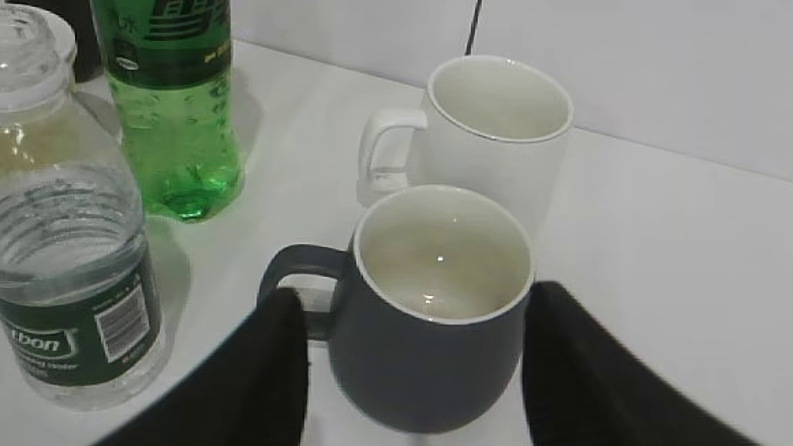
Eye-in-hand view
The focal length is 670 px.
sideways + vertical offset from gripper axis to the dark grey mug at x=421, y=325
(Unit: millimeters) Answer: right 2 millimeters, down 68 millimeters
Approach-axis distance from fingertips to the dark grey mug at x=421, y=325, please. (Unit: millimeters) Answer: 101 millimeters
